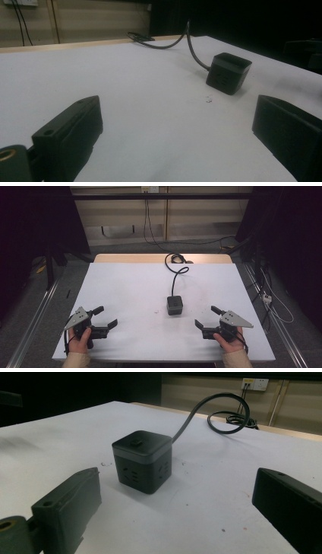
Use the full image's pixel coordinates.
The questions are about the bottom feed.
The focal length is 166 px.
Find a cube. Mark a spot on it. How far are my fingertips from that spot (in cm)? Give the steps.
Where the fingertips would meet: pixel (173, 472), depth ≈ 11.2 cm
Cube: pixel (143, 461), depth ≈ 18.1 cm
Forward = object depth - fingertip depth = 18.1 - 11.2 = 6.9 cm
Right of the fingertips ≈ -2.8 cm
Down from the fingertips ≈ -0.8 cm
Distance = sqrt(forward^2 + right^2 + down^2) = sqrt(6.9^2 + (-2.8)^2 + (-0.8)^2) = 7.5 cm
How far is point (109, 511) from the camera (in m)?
0.186
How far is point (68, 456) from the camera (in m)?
0.293
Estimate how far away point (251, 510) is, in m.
0.181
